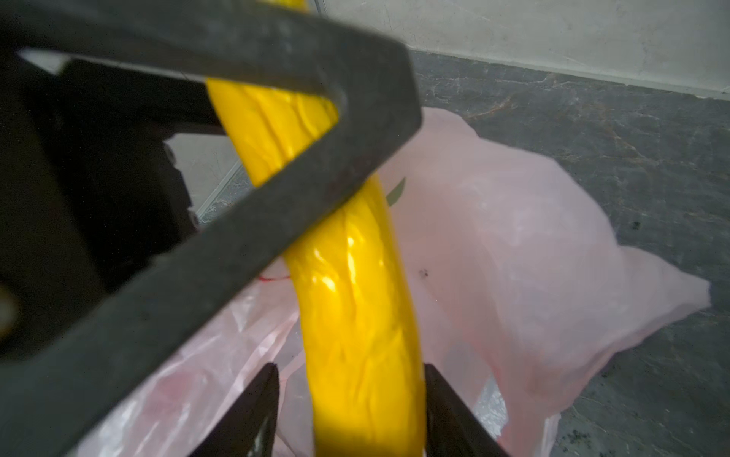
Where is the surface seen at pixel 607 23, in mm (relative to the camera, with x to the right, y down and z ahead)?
(310, -230, 307)

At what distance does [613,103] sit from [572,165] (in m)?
0.097

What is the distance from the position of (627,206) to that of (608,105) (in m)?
0.129

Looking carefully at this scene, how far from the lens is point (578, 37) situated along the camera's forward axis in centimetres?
33.0

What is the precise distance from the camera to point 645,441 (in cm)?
19.8

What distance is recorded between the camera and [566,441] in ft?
0.687

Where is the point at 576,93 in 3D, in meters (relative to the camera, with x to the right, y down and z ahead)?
(0.292, -0.162, 0.327)

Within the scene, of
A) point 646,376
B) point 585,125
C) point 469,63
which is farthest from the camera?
point 469,63

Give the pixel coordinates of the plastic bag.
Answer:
(513,256)

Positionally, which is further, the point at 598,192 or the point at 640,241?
the point at 598,192

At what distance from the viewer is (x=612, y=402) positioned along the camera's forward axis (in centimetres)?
21.1

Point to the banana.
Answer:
(355,316)

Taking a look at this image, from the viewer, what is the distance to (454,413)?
2.65 inches

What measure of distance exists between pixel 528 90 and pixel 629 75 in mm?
112

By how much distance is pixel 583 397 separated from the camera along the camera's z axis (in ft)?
0.710

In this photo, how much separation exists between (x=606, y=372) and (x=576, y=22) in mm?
378

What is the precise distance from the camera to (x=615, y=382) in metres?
0.215

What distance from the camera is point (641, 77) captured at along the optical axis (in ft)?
1.043

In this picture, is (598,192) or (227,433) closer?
(227,433)
